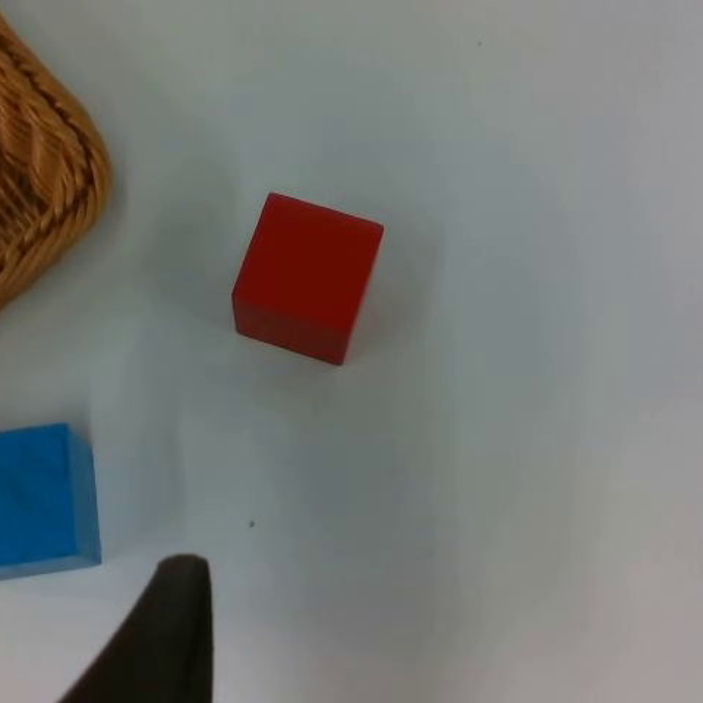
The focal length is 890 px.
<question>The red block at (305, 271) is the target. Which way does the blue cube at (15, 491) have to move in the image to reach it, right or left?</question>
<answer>right</answer>
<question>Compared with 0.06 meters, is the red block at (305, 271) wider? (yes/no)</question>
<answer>No</answer>
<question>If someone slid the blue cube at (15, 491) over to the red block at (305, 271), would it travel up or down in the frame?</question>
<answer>up</answer>
